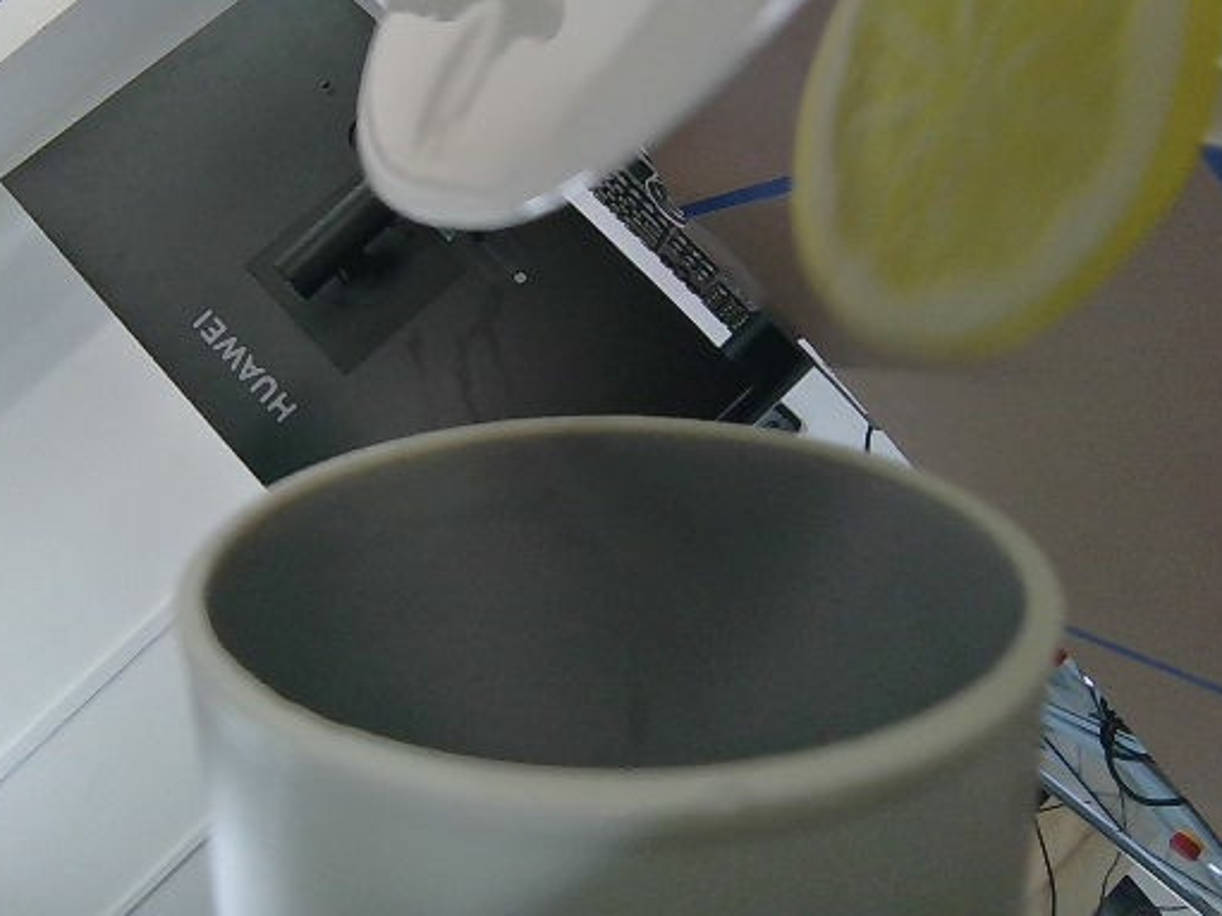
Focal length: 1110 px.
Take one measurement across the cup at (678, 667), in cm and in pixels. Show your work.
Real size ≈ 7.7 cm
Edge pixels: (190, 667), (1048, 667)
Apparent size = 1048 - 190 = 858 px
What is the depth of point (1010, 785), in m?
0.095
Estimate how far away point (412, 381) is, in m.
0.817
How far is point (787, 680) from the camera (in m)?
0.137
